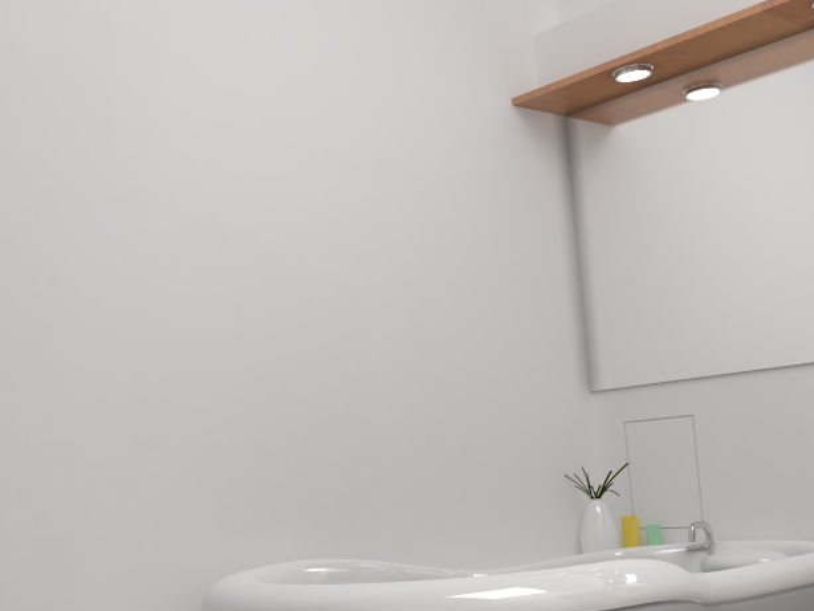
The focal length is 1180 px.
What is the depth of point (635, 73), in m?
3.345
